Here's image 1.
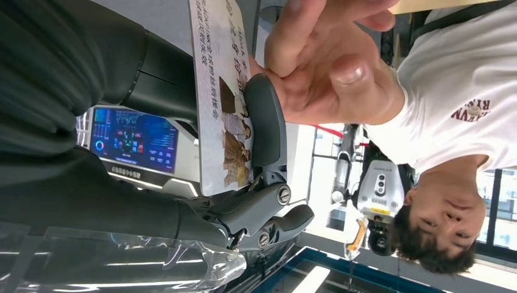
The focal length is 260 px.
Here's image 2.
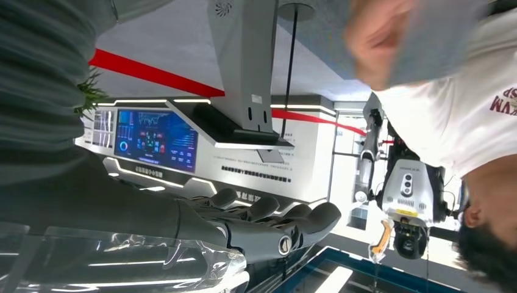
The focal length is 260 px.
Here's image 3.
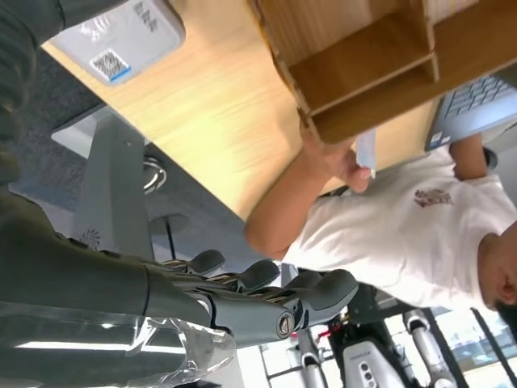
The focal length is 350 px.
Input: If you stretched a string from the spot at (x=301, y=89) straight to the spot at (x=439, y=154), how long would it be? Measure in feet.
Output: 1.9 ft
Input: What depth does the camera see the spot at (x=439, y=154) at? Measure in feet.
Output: 2.4 ft
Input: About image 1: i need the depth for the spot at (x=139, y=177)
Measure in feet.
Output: 20.0 ft
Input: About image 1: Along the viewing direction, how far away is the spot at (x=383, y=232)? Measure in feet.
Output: 5.9 ft
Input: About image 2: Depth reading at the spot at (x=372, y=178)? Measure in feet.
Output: 6.0 ft
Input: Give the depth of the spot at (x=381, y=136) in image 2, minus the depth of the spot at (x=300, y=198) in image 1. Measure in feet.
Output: -10.2 ft
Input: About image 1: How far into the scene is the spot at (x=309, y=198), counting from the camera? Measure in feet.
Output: 16.9 ft
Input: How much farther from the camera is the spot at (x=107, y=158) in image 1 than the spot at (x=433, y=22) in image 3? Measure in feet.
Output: 20.6 ft
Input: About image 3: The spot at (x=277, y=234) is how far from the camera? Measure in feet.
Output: 2.2 ft
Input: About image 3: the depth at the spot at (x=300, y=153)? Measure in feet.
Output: 1.8 ft
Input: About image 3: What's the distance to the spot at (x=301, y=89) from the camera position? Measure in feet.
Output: 0.9 ft
